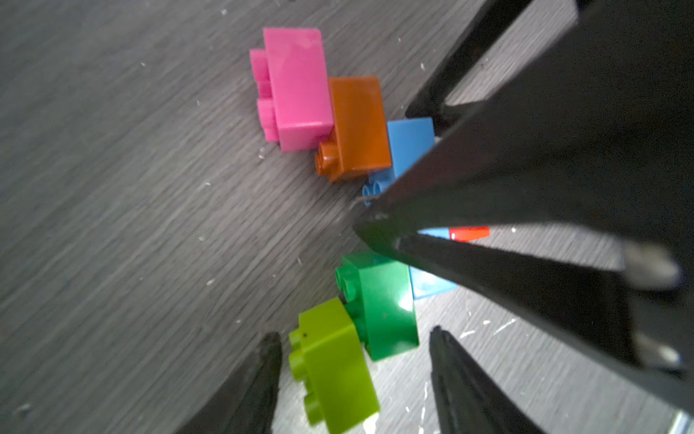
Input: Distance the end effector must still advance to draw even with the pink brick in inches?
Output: 1.1
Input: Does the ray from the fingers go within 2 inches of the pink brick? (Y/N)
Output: N
